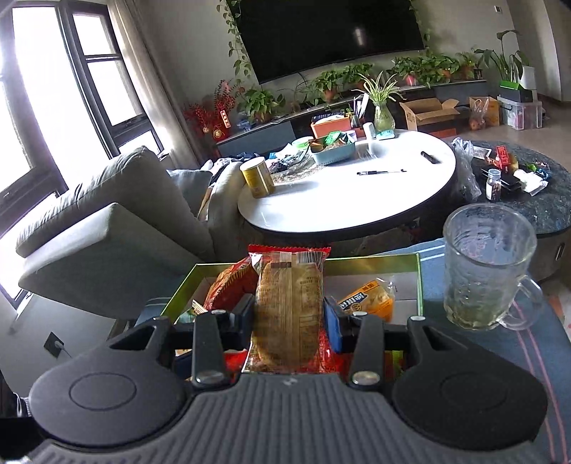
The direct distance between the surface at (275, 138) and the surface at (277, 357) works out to 221.1 cm.
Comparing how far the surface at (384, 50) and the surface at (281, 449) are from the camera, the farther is the surface at (384, 50).
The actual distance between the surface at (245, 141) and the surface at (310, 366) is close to 225.6 cm.
